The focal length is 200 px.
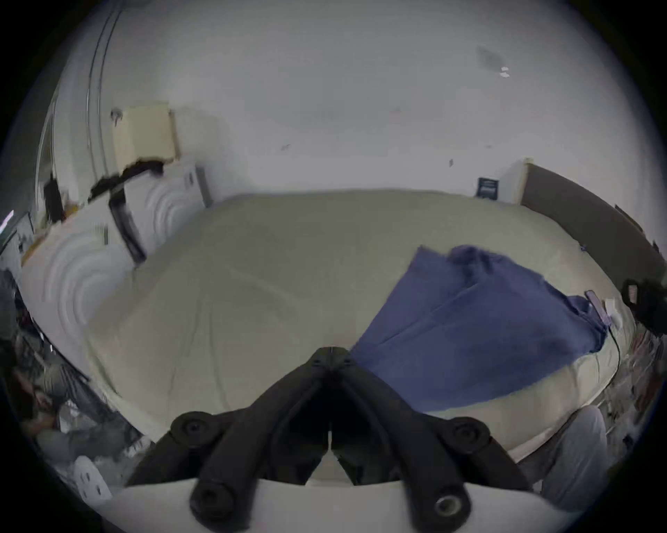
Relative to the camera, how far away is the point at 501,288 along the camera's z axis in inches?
12.61

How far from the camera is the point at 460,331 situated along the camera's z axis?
265 millimetres

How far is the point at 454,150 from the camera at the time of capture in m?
0.874

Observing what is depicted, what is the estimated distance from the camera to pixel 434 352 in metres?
0.247

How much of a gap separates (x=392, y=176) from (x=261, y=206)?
2.427ft

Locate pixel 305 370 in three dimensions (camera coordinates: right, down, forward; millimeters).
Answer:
(-14, 50, 88)

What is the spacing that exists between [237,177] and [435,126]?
124.1 cm

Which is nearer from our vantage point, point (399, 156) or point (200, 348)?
point (200, 348)

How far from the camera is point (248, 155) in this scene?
1.015 metres

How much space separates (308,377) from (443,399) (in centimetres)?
22.2

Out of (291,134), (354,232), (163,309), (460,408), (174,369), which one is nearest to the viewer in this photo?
(460,408)

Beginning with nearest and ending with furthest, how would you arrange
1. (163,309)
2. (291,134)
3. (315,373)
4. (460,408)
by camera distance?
1. (315,373)
2. (460,408)
3. (163,309)
4. (291,134)

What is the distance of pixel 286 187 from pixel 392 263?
3.137 ft

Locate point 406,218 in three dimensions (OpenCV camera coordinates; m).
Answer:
(0.244, -0.166, 0.620)

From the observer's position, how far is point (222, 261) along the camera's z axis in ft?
1.602

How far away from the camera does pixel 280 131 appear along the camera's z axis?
36.37 inches

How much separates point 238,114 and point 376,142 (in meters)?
0.836

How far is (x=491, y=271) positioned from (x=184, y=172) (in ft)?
4.641

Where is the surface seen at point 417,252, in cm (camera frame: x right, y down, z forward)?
(20.2, -3.6, 44.9)

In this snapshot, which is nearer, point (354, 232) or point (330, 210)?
point (354, 232)

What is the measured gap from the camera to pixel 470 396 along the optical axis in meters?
0.183

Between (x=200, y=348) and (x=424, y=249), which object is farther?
(x=424, y=249)

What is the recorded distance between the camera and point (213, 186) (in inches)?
44.99
